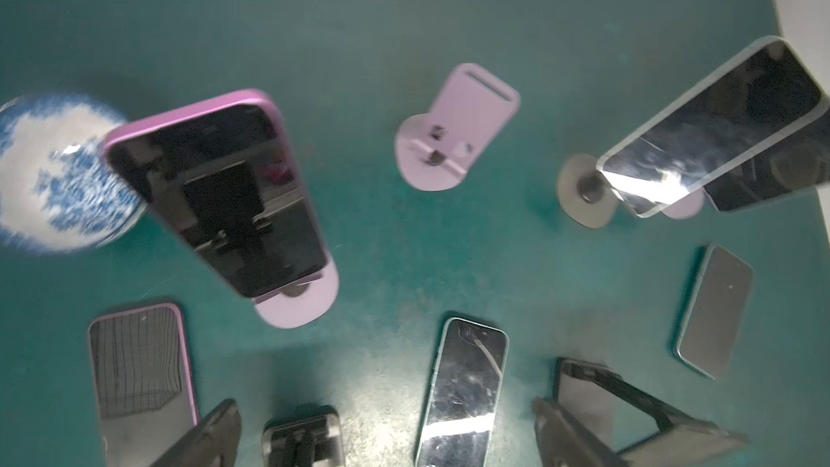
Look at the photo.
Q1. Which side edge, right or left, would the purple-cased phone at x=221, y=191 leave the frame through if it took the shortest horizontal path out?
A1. left

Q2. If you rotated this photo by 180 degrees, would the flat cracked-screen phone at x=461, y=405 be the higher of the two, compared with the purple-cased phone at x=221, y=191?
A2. yes

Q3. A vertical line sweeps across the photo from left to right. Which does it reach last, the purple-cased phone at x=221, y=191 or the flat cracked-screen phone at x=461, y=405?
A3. the flat cracked-screen phone

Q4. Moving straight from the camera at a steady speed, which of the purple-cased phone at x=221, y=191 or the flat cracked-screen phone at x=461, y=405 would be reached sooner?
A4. the purple-cased phone

